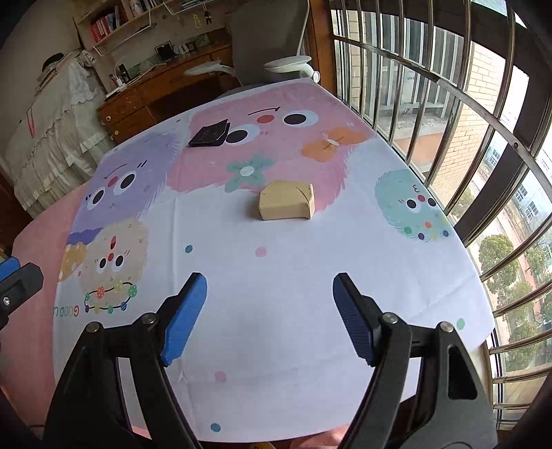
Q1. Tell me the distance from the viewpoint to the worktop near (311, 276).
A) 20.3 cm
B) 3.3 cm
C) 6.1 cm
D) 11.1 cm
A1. A

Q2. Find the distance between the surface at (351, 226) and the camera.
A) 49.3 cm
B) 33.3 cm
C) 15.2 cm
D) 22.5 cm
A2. D

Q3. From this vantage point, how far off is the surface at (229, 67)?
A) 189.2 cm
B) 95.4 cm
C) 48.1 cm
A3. B

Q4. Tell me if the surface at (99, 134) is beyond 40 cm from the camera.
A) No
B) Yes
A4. B

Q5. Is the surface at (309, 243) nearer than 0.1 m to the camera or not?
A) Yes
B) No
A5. B

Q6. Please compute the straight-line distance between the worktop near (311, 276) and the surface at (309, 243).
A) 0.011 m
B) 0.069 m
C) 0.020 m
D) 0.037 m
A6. D

